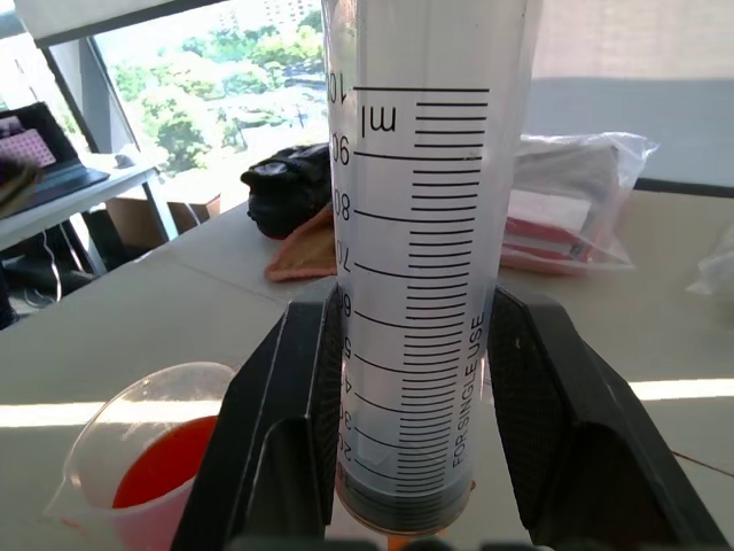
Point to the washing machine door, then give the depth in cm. Not visible
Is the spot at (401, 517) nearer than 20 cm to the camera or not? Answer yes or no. Yes
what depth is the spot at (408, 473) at 9.8 cm
